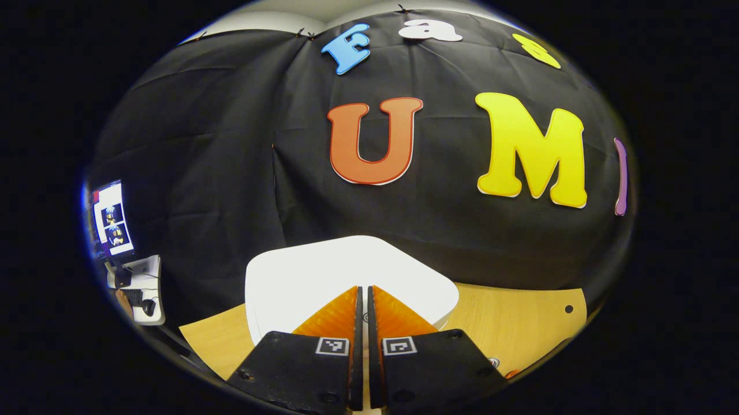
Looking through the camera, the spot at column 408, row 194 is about 19.1 inches away.
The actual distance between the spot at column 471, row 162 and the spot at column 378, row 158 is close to 9.8 inches.
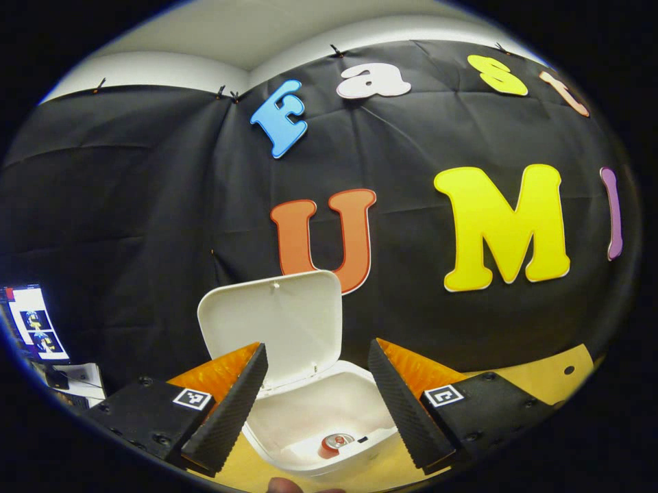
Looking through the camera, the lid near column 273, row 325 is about 9.3 inches away.
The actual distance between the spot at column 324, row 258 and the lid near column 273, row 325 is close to 13.2 inches.
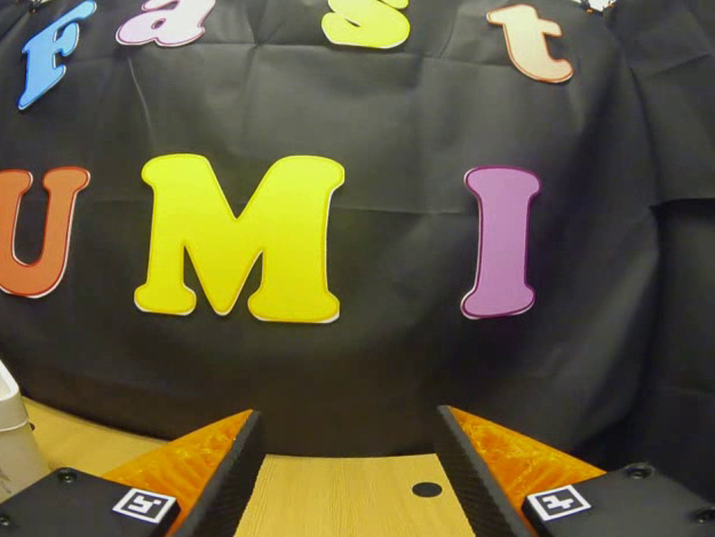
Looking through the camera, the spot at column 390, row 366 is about 23.7 inches away.
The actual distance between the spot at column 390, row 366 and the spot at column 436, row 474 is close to 11.2 inches.
